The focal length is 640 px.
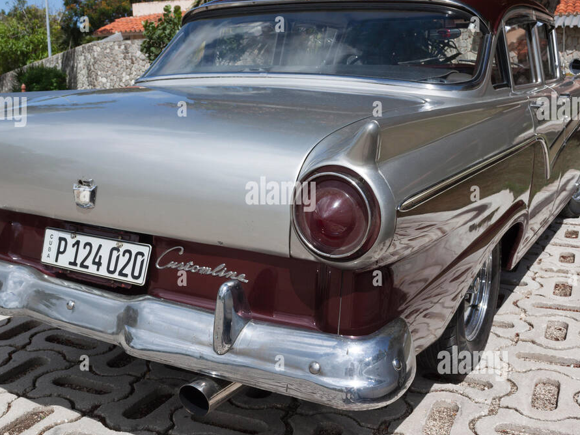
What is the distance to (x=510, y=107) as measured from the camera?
9.35ft

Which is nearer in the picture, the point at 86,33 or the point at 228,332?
the point at 228,332

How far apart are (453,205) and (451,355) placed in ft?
3.14

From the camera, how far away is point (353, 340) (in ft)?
5.99

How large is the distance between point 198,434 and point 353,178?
139cm

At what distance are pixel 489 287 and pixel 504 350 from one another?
0.40 m

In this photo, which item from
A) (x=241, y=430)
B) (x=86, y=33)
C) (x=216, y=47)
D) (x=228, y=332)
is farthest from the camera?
(x=86, y=33)

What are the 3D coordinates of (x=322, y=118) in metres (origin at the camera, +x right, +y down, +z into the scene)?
(0.10, -0.31, 2.04)

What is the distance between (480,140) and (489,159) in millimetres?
123

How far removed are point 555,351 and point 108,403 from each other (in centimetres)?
221

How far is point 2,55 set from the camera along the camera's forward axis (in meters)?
33.1

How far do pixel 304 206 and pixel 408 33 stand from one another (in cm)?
139

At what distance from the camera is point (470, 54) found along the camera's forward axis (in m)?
2.89

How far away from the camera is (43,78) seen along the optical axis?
844 inches

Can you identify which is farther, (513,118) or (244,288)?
(513,118)

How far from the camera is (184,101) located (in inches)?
96.1

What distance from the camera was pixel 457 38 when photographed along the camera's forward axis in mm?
2880

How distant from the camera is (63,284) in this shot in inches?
90.3

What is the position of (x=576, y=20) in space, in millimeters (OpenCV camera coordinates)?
(9473, -6512, 21452)

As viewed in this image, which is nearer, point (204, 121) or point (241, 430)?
point (204, 121)

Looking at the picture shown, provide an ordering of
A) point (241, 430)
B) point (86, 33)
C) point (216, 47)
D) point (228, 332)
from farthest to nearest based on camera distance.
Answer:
point (86, 33) → point (216, 47) → point (241, 430) → point (228, 332)

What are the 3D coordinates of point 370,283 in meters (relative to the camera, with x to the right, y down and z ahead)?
(0.23, 0.19, 1.85)

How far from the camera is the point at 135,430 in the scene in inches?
101
